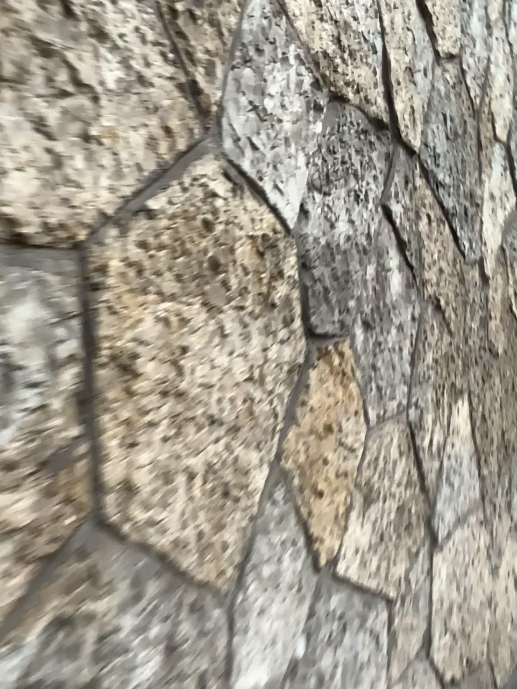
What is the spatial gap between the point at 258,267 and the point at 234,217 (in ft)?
0.33

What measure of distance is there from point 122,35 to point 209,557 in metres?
0.72

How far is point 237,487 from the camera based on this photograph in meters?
1.15

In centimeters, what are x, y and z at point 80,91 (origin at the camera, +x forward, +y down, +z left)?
(85, -29, 21)

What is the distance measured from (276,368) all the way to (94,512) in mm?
460

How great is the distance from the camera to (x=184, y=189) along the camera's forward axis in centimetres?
102

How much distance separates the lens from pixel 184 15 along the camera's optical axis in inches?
40.1

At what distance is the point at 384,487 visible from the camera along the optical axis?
5.45 ft

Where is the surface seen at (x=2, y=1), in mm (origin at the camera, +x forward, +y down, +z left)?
(757, -352, 262)

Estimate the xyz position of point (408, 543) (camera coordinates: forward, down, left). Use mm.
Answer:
(1801, 480, -362)

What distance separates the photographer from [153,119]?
0.96 m

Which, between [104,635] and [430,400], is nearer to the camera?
[104,635]

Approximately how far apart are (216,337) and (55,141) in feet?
1.26

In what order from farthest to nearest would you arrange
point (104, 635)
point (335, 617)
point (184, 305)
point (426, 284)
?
point (426, 284), point (335, 617), point (184, 305), point (104, 635)

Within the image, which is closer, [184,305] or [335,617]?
[184,305]

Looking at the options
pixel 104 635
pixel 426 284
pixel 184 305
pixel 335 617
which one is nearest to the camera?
pixel 104 635

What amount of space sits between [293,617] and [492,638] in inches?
58.8

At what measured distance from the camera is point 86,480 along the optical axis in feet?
2.82

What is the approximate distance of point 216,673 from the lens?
1.09m

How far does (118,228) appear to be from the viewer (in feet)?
2.96

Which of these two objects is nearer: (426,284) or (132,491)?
(132,491)

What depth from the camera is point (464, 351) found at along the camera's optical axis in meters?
2.14

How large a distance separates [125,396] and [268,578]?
49 cm
